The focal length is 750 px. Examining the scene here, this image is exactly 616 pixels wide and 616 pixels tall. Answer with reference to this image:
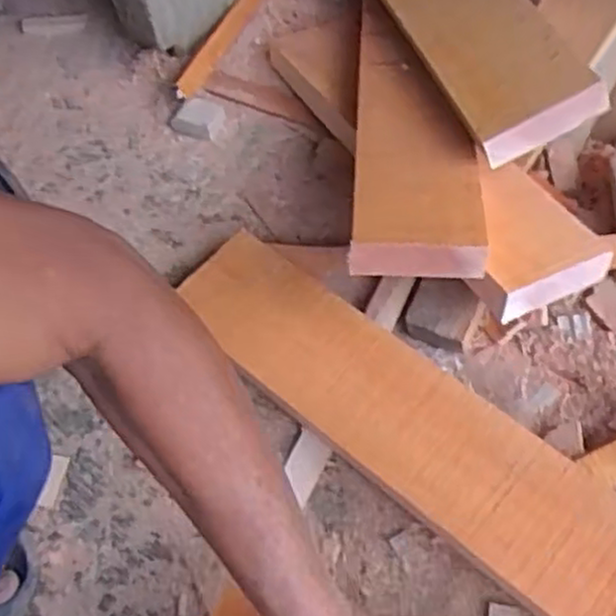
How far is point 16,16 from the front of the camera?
0.97m

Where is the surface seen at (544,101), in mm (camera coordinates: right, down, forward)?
(201, -176, 642)

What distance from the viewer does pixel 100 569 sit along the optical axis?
62.2cm

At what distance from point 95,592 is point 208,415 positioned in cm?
33.4

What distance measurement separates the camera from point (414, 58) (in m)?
0.79

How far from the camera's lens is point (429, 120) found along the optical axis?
2.392 feet

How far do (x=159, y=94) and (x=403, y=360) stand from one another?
464mm

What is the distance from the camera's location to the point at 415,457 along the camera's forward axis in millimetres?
616

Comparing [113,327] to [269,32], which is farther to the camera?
[269,32]

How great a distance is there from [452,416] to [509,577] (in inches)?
5.24

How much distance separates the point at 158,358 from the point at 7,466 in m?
0.08

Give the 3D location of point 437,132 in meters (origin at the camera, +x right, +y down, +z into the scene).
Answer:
(0.123, -0.167, 0.715)

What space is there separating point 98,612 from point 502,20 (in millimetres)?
641

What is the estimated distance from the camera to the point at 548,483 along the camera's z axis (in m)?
0.59

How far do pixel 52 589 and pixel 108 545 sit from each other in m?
0.05

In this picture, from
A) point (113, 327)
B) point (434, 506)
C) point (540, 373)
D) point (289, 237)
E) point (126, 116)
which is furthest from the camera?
point (126, 116)

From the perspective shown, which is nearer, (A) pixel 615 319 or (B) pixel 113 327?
(B) pixel 113 327

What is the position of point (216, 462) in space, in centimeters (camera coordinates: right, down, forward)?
(-4.5, 7.6, 36.6)

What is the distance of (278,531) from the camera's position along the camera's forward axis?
0.39 meters

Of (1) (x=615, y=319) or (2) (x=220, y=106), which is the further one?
(2) (x=220, y=106)

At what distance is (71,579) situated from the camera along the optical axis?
61.9 cm

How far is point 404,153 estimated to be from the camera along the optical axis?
2.342 ft

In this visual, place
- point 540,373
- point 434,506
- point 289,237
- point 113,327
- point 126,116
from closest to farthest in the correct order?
point 113,327, point 434,506, point 540,373, point 289,237, point 126,116
